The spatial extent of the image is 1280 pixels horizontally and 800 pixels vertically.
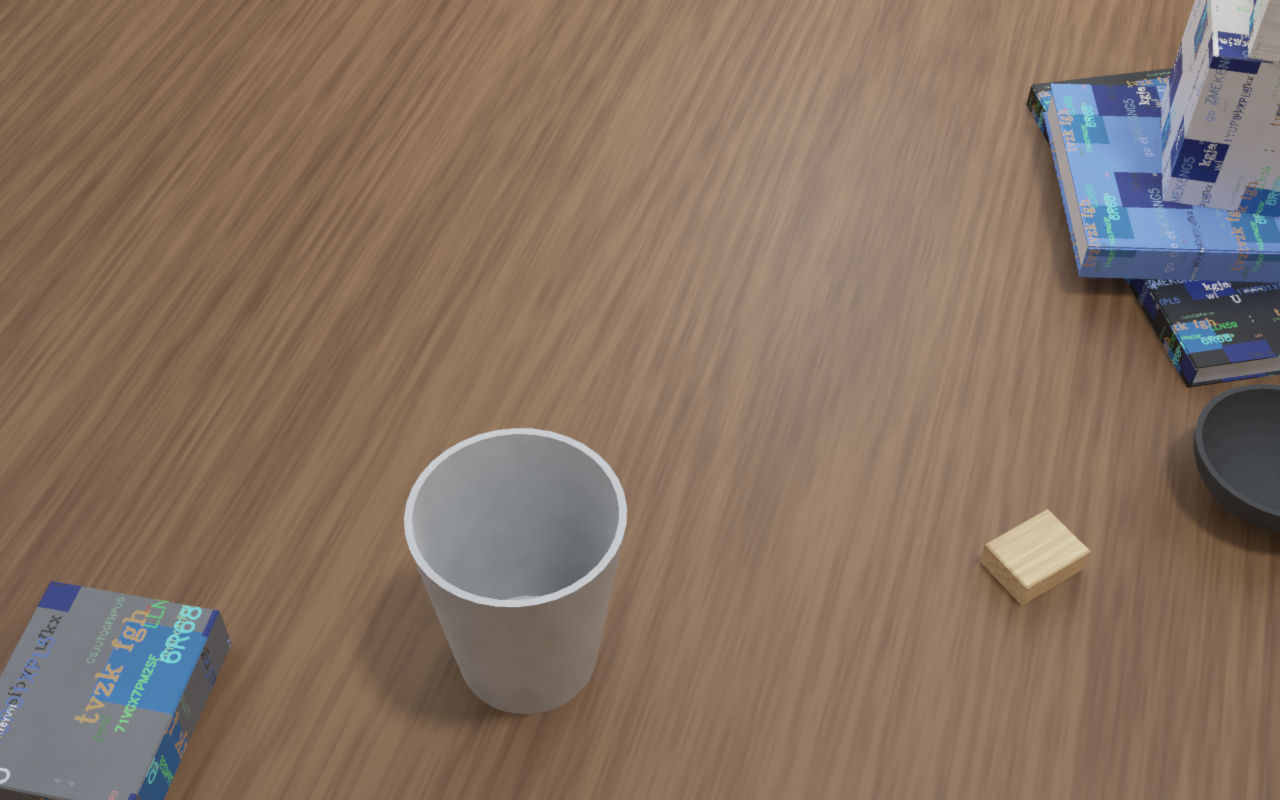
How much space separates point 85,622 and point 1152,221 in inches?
22.13

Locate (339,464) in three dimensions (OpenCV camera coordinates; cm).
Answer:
(-14.6, 3.1, 74.2)

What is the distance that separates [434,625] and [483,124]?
351 mm

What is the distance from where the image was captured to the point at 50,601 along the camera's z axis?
656 mm

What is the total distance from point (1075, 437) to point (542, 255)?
0.298m

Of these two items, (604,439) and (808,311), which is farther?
(808,311)

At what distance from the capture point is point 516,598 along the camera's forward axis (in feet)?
2.255

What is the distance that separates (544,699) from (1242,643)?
1.019 ft

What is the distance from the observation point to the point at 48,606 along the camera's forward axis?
0.654 m

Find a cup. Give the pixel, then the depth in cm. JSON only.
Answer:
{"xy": [519, 547], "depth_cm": 66.7}

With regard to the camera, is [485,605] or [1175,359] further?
[1175,359]

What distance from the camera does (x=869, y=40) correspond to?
971 mm

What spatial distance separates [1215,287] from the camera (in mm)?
805

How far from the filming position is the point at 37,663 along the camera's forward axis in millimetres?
636

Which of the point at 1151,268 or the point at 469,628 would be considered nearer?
the point at 469,628

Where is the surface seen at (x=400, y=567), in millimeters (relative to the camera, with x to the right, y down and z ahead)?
(-110, 77, 703)

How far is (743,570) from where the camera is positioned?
703 mm

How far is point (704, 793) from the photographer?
0.630 metres
